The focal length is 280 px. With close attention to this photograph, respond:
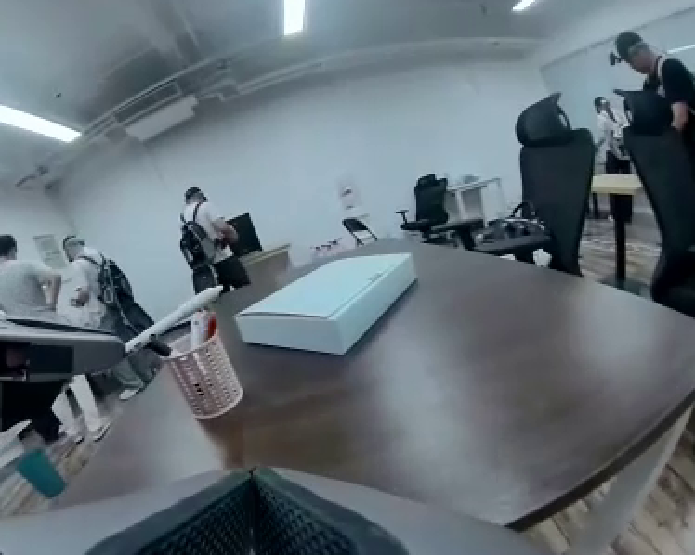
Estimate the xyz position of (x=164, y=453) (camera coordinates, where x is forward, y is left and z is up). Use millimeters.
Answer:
(240, 207, -210)

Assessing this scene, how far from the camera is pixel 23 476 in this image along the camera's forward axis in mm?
645

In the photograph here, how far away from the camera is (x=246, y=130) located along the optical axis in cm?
372.3

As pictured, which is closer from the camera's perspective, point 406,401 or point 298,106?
point 406,401

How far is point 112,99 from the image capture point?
95.27 inches

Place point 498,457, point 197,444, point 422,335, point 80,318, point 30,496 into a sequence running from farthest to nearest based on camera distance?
point 80,318, point 30,496, point 422,335, point 197,444, point 498,457

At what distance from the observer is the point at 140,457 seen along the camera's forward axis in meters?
0.233

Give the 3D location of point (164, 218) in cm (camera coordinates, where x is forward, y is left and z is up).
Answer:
(361.1, 264.7, 100.3)

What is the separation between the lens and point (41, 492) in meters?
0.703

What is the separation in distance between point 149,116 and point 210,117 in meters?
0.961

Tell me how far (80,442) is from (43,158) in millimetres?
3990

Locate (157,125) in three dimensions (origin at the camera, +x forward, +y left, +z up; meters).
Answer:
(3.050, 2.360, 2.198)

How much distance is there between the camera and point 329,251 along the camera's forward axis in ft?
13.342

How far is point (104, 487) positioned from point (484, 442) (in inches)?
15.67

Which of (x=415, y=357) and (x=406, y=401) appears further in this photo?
(x=415, y=357)

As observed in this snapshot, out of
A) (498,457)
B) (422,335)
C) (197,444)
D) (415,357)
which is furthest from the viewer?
(422,335)

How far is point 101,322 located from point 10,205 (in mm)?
2797

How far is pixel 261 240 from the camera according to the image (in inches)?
155.49

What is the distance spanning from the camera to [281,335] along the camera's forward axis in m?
0.459

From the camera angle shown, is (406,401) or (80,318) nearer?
(406,401)

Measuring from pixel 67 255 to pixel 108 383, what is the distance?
60.86 inches

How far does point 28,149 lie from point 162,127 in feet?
6.240

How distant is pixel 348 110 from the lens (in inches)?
156.18
